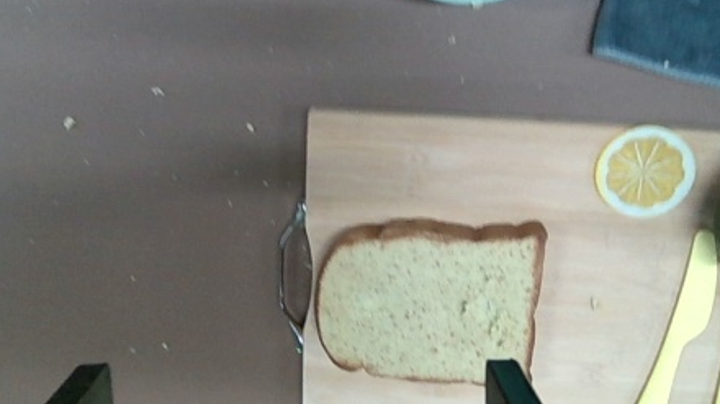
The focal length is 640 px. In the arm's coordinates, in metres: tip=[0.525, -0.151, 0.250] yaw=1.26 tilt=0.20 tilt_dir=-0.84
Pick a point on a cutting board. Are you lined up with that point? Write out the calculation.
Cutting board: at (377, 166)
Spot straight below the gripper: (359, 127)
Error right in the image ~ 0.011 m
Error up in the image ~ -0.026 m
Image right, in the arm's axes = (cos(yaw), sin(yaw)) = (cos(1.26), sin(1.26)) = (0.306, 0.952)
Image up, in the arm's axes = (-sin(yaw), cos(yaw)) = (-0.952, 0.306)
Move = error right * image right + error up * image up = 0.011 * (0.306, 0.952) + (-0.026) * (-0.952, 0.306) = (0.028, 0.003) m
Target = tip + move = (0.525, -0.151) + (0.028, 0.003) = (0.553, -0.148) m
Length of the move = sqrt(0.028**2 + 0.003**2) = 0.028 m
Lined up (within 0.02 m)? 0.028 >= 0.02, so no
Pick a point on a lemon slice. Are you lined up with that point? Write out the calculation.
Lemon slice: at (645, 169)
Spot straight below the gripper: (359, 127)
Error right in the image ~ 0.175 m
Error up in the image ~ -0.024 m
Image right, in the arm's axes = (cos(yaw), sin(yaw)) = (cos(1.26), sin(1.26)) = (0.306, 0.952)
Image up, in the arm's axes = (-sin(yaw), cos(yaw)) = (-0.952, 0.306)
Move = error right * image right + error up * image up = 0.175 * (0.306, 0.952) + (-0.024) * (-0.952, 0.306) = (0.076, 0.159) m
Target = tip + move = (0.525, -0.151) + (0.076, 0.159) = (0.601, 0.008) m
Length of the move = sqrt(0.076**2 + 0.159**2) = 0.176 m
Lined up (within 0.02 m)? 0.176 >= 0.02, so no
